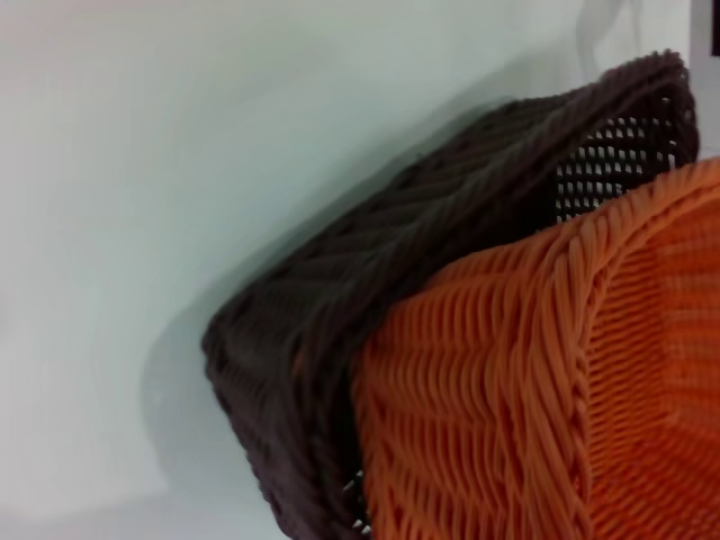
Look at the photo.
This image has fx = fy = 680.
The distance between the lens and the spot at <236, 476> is 317 millimeters.
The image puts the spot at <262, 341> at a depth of 232 millimeters.
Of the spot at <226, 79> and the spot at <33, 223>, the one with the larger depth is the spot at <226, 79>.
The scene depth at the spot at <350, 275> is 226 millimeters.
